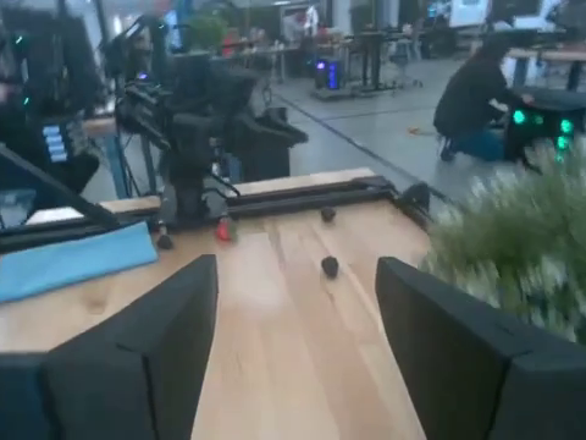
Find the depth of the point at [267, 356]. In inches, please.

The depth is 16.4in.

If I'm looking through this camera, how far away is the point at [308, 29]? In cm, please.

466.5cm, roughly.

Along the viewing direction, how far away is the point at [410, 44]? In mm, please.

Approximately 4777mm.

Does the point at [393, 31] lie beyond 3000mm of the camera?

yep

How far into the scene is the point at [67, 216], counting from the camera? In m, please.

0.743m from the camera.

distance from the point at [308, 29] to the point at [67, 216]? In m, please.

The distance is about 4.561m.

